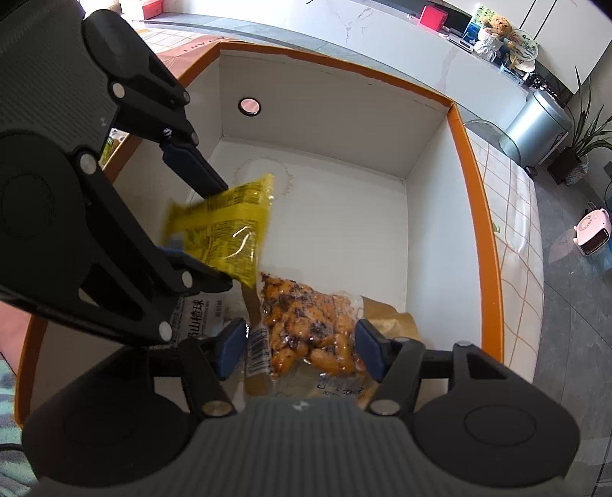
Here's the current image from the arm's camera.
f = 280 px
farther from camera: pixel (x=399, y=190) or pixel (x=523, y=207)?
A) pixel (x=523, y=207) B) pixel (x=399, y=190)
A
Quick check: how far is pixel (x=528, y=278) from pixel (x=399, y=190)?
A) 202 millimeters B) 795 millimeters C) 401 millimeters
A
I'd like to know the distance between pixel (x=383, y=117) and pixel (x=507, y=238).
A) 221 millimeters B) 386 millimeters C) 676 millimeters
A
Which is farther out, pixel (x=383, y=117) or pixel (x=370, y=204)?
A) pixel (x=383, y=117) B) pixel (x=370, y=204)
B
